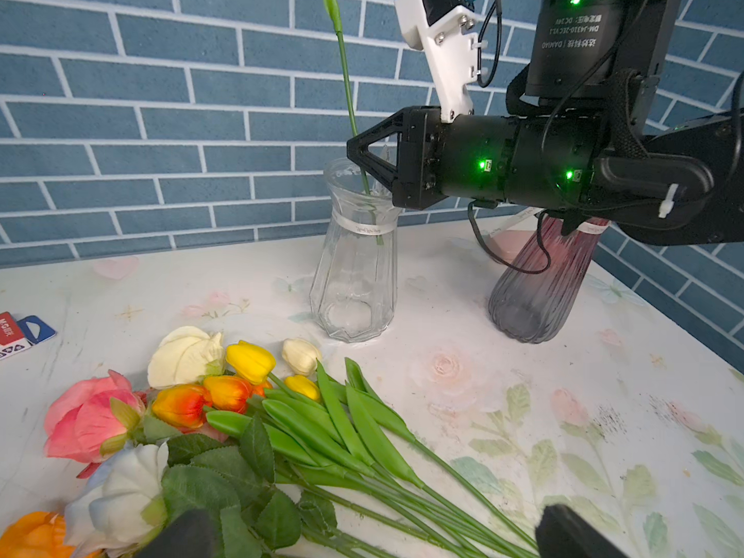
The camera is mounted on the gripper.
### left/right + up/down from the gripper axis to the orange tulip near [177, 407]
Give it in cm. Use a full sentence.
The alignment correction needed for the orange tulip near [177, 407] in the gripper's own frame is 15.7 cm to the left and 9.8 cm down.

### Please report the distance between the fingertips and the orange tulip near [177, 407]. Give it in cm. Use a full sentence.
The orange tulip near [177, 407] sits 24.0 cm from the gripper's fingertips.

